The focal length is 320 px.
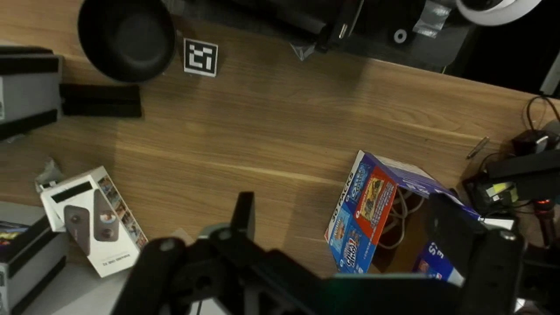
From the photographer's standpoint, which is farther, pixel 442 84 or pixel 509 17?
pixel 442 84

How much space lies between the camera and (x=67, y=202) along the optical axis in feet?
2.319

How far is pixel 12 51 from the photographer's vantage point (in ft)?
1.789

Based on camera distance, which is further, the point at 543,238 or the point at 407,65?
the point at 543,238

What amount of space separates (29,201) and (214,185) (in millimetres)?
430

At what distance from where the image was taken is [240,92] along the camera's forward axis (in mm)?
685

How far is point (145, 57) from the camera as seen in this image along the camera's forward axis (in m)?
0.648

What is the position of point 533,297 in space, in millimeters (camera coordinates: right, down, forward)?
(90, 50, 115)

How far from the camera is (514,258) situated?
0.316ft

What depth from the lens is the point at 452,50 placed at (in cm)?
49.3

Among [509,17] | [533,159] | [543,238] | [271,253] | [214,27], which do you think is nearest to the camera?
[271,253]

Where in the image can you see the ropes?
(399, 215)

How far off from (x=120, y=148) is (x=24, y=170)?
0.225m

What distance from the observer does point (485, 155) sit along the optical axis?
29.95 inches

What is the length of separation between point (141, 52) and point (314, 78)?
14.00 inches

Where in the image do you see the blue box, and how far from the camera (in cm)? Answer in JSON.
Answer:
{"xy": [368, 192], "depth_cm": 63.6}

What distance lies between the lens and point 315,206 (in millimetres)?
781

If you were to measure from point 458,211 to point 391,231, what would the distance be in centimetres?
71.1

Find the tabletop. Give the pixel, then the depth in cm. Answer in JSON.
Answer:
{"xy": [262, 122], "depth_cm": 70.8}

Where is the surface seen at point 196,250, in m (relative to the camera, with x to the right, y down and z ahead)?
(-0.030, 0.032, 0.113)
